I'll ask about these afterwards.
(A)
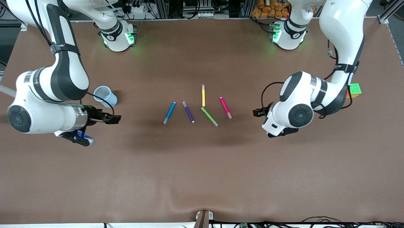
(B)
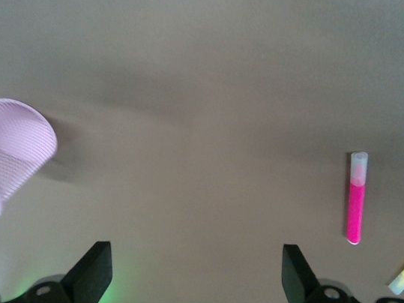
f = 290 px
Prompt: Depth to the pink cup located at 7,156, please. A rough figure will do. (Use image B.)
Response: 11 inches

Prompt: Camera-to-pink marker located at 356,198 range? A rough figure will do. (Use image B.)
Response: 12 inches

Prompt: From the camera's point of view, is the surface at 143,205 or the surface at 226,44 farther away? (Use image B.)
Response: The surface at 143,205

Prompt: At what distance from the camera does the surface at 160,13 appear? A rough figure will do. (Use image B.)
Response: 10 inches

